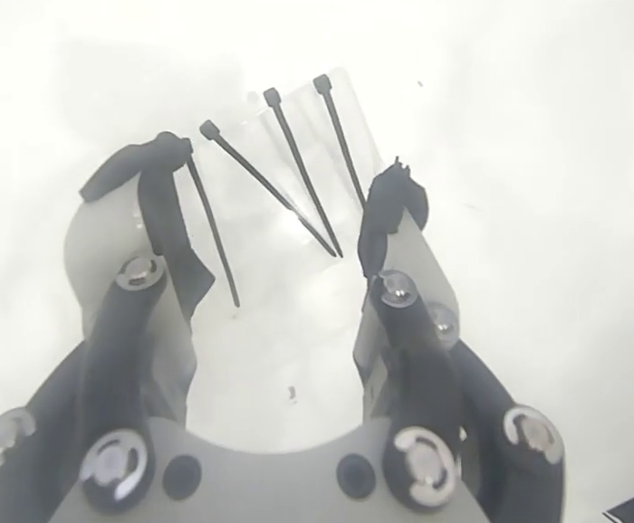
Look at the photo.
From the viewpoint of this photo, the spot at x=369, y=91 is 17 centimetres away.
From the viewpoint of this photo, the spot at x=376, y=100 is 17 centimetres away.
Measured in 3D, the distance from the spot at x=319, y=238 to the spot at x=369, y=91 is 7 centimetres.
The nearer to the camera, of the spot at x=630, y=450 and the spot at x=299, y=42, is the spot at x=299, y=42.
The vector from the spot at x=300, y=141 to the spot at x=630, y=450 has a length of 31 centimetres.
The image puts the spot at x=212, y=391 at a depth of 22 centimetres.
